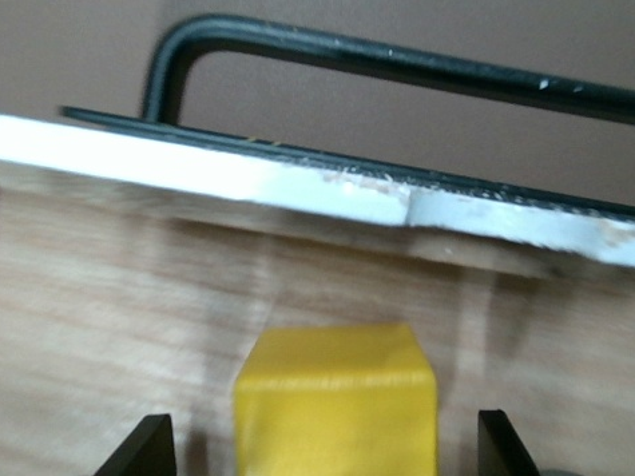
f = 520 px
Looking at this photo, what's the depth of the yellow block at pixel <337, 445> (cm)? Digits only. 11.9
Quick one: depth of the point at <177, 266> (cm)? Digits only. 16.6
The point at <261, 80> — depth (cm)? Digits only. 28.0
